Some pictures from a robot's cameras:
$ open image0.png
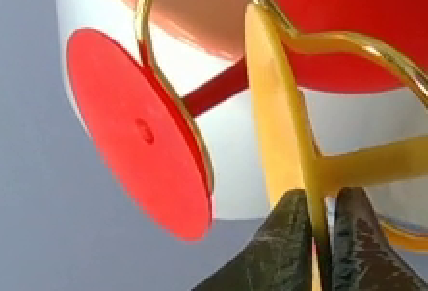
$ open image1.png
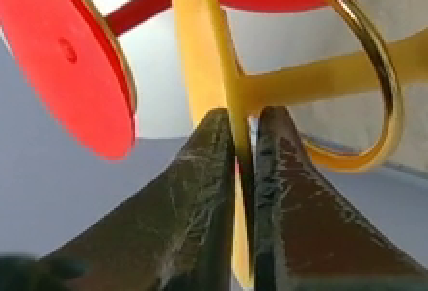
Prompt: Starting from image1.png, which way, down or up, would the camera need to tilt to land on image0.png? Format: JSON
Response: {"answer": "up"}

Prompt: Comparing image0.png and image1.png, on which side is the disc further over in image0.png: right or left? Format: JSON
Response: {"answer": "right"}

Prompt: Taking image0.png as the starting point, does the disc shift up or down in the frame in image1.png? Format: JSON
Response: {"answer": "up"}

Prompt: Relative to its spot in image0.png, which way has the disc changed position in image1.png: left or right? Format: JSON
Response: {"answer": "left"}

